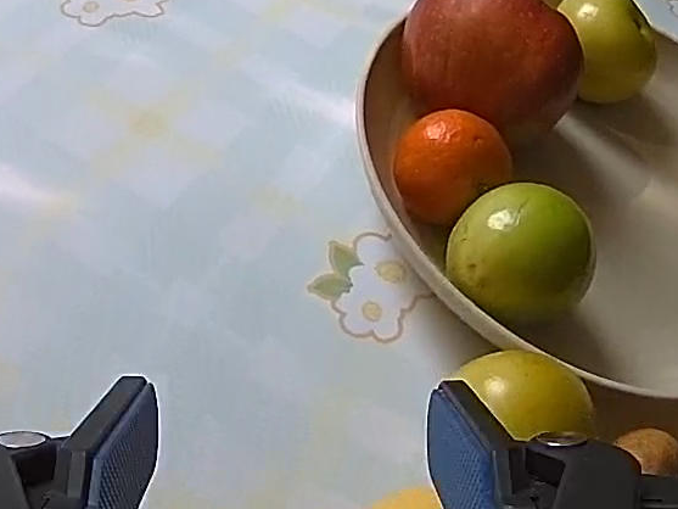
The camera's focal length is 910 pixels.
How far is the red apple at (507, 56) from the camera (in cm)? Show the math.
Physical size ≈ 6.6 cm
Opposite edges: (407, 21), (579, 82)
Size in pixels = √((579 - 407)² + (82 - 21)²) = 182 px
Depth = focal length · physical size / size in pixels = 910 · 6.6 / 182 = 33.0 cm
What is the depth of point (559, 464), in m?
0.103
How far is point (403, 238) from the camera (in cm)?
27.8
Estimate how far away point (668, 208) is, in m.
0.344
